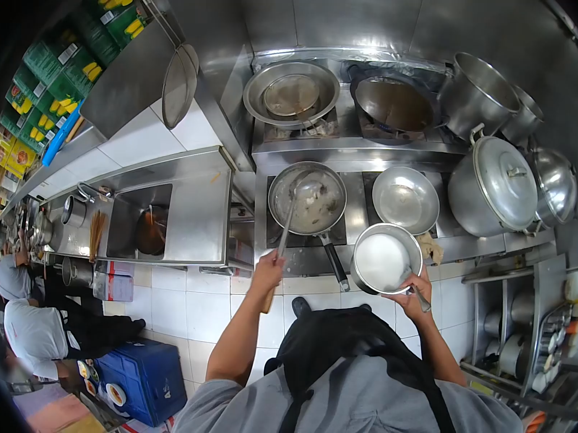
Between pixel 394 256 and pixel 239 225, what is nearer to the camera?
pixel 394 256

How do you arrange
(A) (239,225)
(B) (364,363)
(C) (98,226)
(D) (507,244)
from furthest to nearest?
(A) (239,225) > (C) (98,226) > (D) (507,244) > (B) (364,363)

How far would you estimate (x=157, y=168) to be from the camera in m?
0.82

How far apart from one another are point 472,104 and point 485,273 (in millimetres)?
1466

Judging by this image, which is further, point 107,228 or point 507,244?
point 107,228

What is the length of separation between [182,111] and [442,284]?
6.025 ft

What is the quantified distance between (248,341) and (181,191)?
2.283ft

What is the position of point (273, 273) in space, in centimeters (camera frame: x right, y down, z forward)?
(-4.1, 14.5, 55.7)

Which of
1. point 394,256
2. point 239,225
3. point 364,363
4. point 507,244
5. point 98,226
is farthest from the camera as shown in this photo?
point 239,225

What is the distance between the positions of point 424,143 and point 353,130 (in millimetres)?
426

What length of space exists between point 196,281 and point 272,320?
2.106 feet

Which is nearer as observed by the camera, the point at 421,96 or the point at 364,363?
the point at 364,363

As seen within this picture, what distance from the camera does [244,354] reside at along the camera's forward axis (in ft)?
1.34

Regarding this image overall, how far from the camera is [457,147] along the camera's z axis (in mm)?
773

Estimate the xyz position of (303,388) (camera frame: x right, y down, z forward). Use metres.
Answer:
(0.015, 0.228, 0.229)

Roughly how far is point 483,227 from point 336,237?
0.60 m

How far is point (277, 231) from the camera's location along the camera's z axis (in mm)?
810

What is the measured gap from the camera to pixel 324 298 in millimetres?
1434

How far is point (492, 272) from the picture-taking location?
4.090 feet

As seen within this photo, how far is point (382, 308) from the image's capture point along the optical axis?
1.34 m

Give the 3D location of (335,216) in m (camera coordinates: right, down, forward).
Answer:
(0.166, -0.001, 0.790)

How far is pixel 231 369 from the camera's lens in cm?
37.6

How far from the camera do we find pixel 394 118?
118.1cm
